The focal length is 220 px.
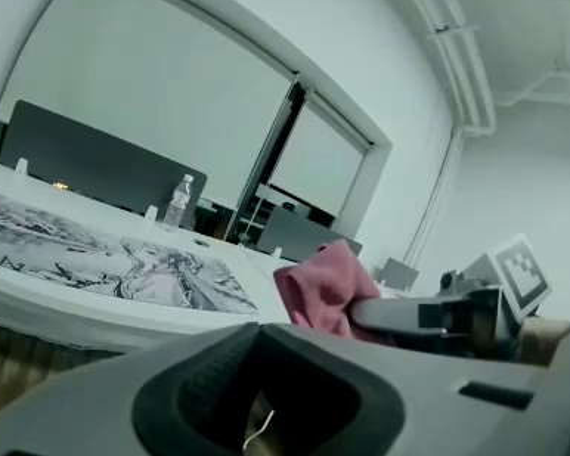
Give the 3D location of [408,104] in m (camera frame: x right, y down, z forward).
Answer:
(1.033, -0.999, 1.589)

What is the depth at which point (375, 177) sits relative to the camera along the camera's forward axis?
162.5 cm

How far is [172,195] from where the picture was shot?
81.2 centimetres

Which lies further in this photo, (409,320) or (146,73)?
(146,73)

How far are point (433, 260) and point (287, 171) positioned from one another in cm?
208.9

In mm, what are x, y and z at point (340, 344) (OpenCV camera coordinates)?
(23, 47, 85)

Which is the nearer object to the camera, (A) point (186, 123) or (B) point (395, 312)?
(B) point (395, 312)

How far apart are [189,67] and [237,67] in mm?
242

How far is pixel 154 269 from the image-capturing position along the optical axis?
0.485m

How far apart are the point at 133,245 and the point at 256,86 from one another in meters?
0.984

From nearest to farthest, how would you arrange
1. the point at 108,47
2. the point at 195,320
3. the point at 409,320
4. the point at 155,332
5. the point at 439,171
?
the point at 409,320, the point at 155,332, the point at 195,320, the point at 108,47, the point at 439,171

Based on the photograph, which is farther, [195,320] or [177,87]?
[177,87]

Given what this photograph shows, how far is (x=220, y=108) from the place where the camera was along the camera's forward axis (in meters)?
0.981

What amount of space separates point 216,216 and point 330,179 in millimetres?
855

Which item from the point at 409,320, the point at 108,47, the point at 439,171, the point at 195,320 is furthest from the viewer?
the point at 439,171

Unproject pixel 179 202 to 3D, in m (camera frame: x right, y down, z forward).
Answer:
(-0.388, -0.092, 0.763)

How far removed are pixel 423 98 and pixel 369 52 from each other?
32.89 inches

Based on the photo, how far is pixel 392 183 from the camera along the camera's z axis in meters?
1.715

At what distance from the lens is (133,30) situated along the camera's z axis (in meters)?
0.636

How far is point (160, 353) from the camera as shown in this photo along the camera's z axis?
0.070 metres

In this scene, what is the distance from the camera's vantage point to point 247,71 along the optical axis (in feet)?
3.237

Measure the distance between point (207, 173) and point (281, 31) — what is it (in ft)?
2.644

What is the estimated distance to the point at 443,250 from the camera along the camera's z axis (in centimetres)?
231.2
